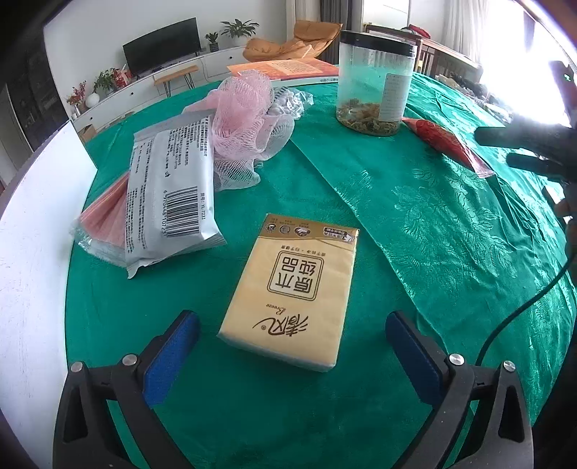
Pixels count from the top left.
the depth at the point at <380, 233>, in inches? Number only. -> 5.5
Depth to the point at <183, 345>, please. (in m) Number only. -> 0.089
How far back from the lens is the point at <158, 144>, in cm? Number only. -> 13.3
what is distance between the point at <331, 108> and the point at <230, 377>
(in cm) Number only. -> 30.5
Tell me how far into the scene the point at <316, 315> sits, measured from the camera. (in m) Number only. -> 0.092
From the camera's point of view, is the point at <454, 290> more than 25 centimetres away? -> nope
